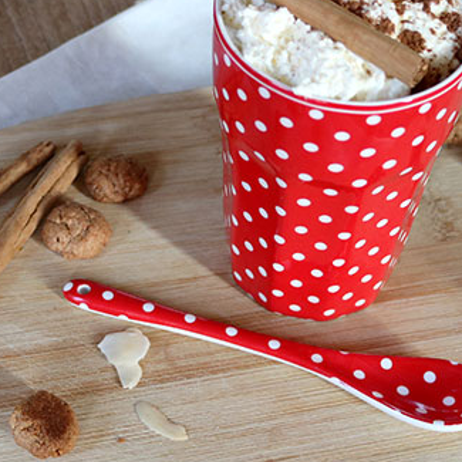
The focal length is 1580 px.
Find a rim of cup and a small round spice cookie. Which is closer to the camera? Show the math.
Rim of cup: pixel (364, 105), depth: about 46.7 cm
Small round spice cookie: pixel (76, 231), depth: about 58.3 cm
Depths: 46.7 < 58.3
Closer to the camera: rim of cup
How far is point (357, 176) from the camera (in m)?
0.496
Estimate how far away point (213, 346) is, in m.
0.562
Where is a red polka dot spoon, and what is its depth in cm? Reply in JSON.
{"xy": [346, 370], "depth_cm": 55.1}
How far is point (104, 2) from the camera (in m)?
0.713
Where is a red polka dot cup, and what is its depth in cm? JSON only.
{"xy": [327, 172], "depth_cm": 49.5}
